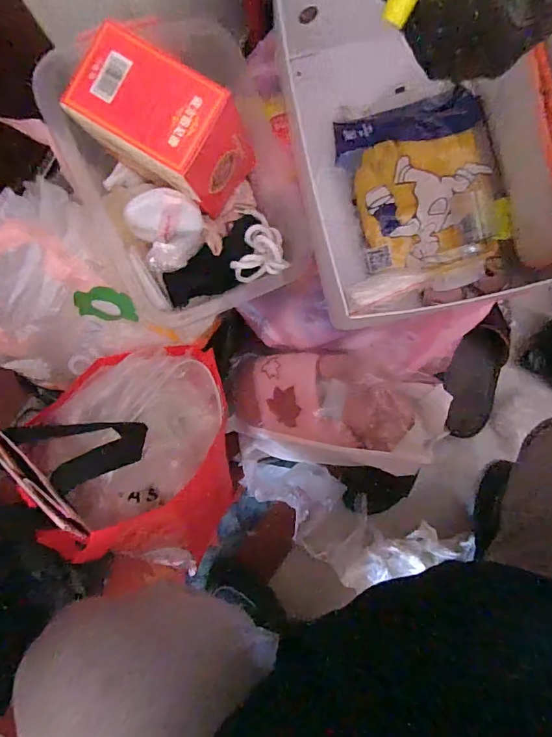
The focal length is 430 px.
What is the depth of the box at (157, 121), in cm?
35.3
